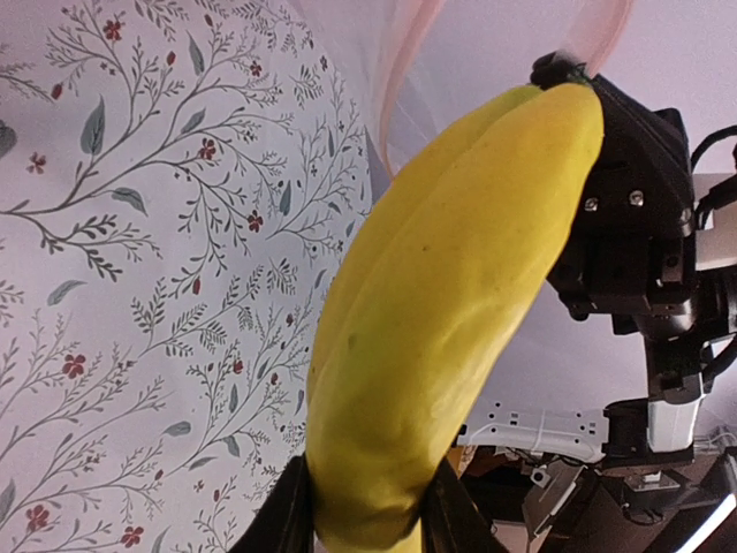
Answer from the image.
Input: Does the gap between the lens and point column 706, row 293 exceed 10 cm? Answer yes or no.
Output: yes
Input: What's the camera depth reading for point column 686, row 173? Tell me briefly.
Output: Estimated at 12.2 cm.
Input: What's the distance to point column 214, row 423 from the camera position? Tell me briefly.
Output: It's about 26.6 cm away.
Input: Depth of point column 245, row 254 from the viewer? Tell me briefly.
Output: Roughly 29.7 cm.
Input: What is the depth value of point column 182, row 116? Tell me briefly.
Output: That's 22.1 cm.
